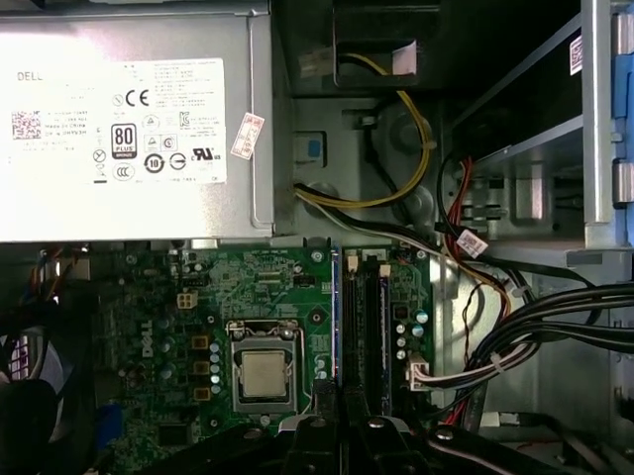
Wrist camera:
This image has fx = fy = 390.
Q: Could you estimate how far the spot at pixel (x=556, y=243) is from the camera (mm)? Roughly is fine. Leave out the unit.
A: 158
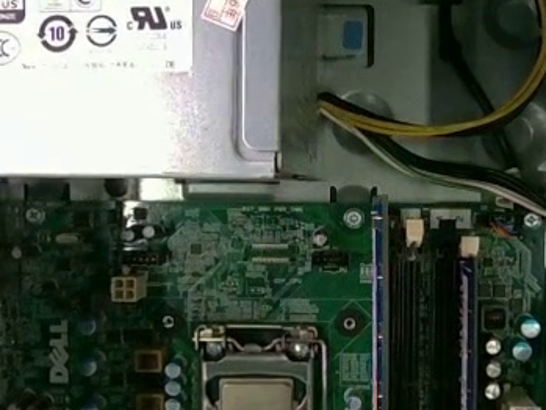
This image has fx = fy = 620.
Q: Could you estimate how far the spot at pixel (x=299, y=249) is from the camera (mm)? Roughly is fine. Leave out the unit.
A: 256
